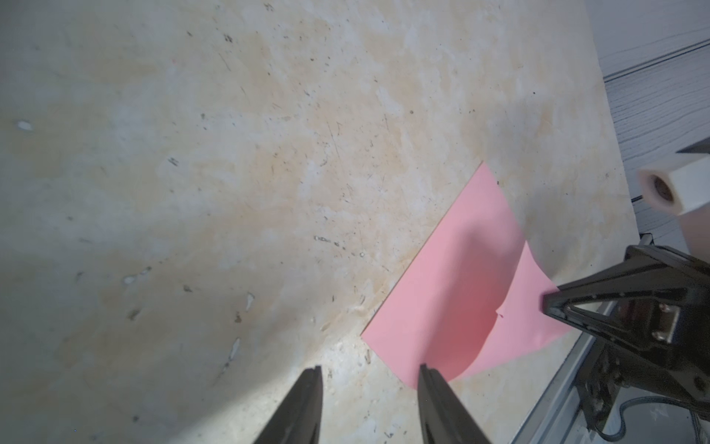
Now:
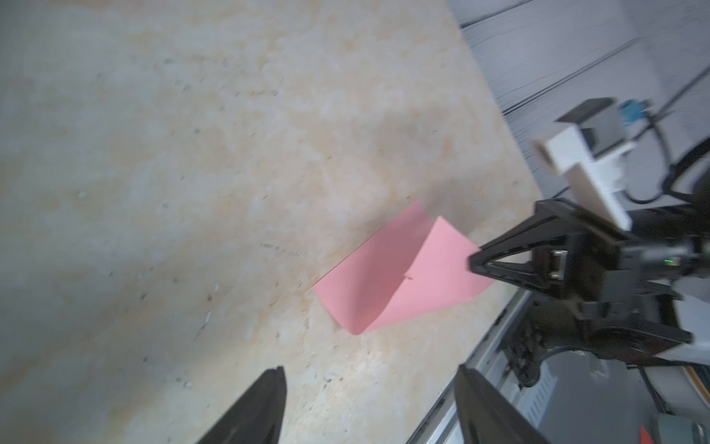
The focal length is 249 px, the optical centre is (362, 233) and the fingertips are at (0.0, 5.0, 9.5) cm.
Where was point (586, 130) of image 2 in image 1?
out of view
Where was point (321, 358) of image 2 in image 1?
[383, 405]
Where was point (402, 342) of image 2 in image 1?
[476, 379]
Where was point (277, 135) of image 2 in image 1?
[345, 65]
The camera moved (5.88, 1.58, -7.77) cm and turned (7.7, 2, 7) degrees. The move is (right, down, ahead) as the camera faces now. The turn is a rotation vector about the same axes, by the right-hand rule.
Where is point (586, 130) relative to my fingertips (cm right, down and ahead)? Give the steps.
Same point in image 1: out of view, so can't triangulate
Estimated depth ≈ 16.4 cm
Right of the camera ≈ 14.8 cm
Down from the camera ≈ -6.5 cm
Offset = (right, down, depth) − fingertips = (14.8, -6.5, 16.4) − (0.0, 5.0, 9.5) = (14.8, -11.5, 6.9) cm
Between the fingers? no
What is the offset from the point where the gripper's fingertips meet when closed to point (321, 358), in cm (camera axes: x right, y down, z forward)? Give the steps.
Same point in image 1: (383, 405)
Lens distortion: small
Corrected for the turn = (383, 405) rotated by (-7.7, -2, -7) degrees = (401, 455)
Disparity in y = 455 − 358 = 97 px
Pixels from centre = 455 − 233 = 222 px
Depth = (focal length × move down − pixels from centre × move ahead) ÷ disparity = (249 × 1.58 − 222 × (-7.77)) ÷ 97 = (393.42 − (-1724.94)) ÷ 97 = 2118.36 ÷ 97 = 21.8 cm
Right of the camera ≈ -3.6 cm
Down from the camera ≈ 10.2 cm
Offset = (right, down, depth) − fingertips = (-3.6, 10.2, 21.8) − (0.0, 5.0, 9.5) = (-3.6, 5.2, 12.3) cm
Between the fingers? no
